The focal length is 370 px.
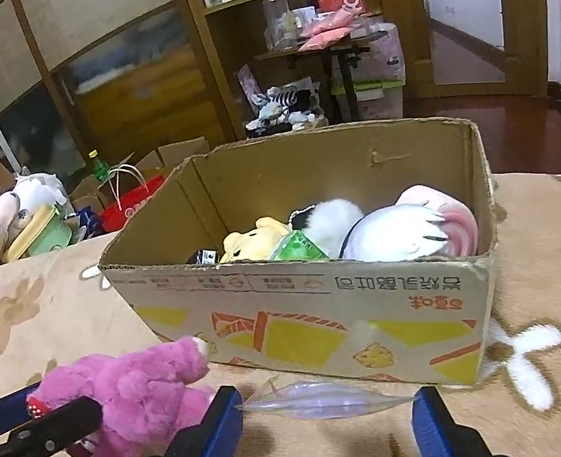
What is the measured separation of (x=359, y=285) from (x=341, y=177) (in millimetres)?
151

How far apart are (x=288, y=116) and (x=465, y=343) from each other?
3.935 ft

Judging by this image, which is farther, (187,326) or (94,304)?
(94,304)

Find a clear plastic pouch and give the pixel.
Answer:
[324, 399]

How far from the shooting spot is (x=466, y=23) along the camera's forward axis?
153.1cm

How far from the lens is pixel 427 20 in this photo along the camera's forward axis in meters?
1.50

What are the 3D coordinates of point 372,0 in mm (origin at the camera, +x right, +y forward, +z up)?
(378, 1461, 1093)

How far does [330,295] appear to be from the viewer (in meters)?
0.17

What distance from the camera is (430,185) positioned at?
26.7 cm

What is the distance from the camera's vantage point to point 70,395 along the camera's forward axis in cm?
15.4

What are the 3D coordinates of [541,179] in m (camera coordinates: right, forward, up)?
(0.270, 0.319, 0.066)

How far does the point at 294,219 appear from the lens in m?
0.32

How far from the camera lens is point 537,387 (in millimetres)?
166

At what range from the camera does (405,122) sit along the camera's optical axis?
248 millimetres

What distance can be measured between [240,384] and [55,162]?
1895mm

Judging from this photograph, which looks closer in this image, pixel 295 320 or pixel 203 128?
pixel 295 320

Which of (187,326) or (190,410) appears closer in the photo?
(190,410)

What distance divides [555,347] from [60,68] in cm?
172.7
